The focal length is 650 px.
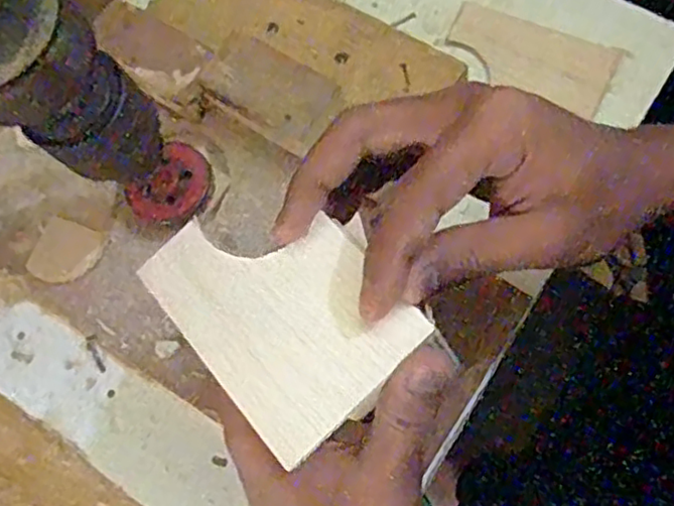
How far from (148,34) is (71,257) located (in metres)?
0.14

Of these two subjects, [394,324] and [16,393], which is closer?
[394,324]

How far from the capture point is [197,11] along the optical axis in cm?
40.7

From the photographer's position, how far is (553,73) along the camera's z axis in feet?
1.23

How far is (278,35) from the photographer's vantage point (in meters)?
0.40

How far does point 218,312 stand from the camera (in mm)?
251

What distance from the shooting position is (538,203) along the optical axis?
0.23 meters

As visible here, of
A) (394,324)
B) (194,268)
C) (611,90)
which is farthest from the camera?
(611,90)

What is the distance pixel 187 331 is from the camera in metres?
0.25

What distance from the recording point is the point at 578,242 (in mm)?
236

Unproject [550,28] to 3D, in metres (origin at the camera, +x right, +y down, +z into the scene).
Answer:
(0.128, -0.134, 0.385)

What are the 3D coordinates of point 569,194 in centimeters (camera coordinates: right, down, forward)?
(8.4, -2.1, 23.2)

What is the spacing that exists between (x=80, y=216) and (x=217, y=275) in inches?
7.42

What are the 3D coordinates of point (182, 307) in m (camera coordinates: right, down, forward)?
(-0.059, 0.021, 0.257)

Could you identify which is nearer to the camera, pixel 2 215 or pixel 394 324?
pixel 394 324

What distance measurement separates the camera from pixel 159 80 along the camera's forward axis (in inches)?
15.25

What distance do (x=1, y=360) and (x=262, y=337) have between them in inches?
9.10

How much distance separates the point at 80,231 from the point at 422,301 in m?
0.26

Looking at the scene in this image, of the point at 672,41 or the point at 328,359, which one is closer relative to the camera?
the point at 328,359

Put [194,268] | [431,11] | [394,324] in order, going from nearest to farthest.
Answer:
[394,324]
[194,268]
[431,11]

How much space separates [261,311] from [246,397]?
3.1 centimetres

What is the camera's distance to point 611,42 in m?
0.38
